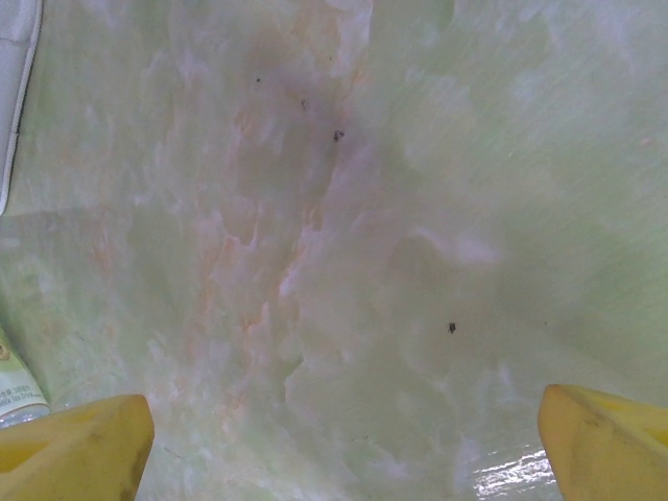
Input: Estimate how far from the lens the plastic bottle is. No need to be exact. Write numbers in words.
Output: three hundred fifty-eight millimetres
